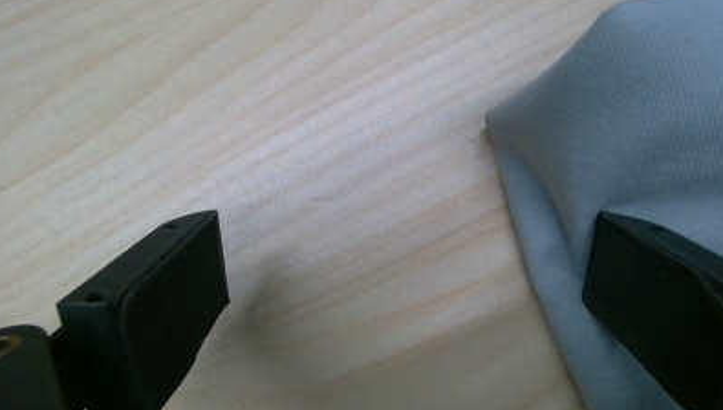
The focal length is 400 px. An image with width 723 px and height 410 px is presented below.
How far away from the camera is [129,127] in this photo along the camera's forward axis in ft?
0.41

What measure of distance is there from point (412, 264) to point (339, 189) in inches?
1.15

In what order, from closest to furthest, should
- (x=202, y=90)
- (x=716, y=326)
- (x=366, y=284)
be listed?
(x=716, y=326) → (x=366, y=284) → (x=202, y=90)

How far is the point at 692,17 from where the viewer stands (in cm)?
7.7

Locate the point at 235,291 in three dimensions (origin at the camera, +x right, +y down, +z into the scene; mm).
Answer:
(-34, 23, 107)

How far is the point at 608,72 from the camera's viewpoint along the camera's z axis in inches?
3.29

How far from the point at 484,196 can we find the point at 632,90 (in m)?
0.04

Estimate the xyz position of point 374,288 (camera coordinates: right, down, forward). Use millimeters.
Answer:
(3, 22, 104)

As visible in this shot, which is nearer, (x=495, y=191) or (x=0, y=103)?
(x=495, y=191)

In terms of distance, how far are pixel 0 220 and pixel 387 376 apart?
121 mm

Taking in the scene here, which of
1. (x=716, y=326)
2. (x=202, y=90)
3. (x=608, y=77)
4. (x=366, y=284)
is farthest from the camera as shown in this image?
(x=202, y=90)

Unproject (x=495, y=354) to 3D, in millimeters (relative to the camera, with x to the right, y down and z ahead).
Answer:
(33, 37, 96)

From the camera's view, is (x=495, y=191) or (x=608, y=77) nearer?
(x=608, y=77)

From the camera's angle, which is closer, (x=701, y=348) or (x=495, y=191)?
(x=701, y=348)

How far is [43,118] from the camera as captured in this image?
128 millimetres

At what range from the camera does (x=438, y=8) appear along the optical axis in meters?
0.13

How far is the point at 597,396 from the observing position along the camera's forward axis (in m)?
0.08

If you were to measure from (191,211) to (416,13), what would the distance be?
0.304ft

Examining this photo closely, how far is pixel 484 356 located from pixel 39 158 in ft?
0.47

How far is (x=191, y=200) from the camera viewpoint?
0.379ft

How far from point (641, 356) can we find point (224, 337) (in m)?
0.09

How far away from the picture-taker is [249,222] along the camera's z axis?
112 mm

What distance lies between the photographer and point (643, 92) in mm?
82
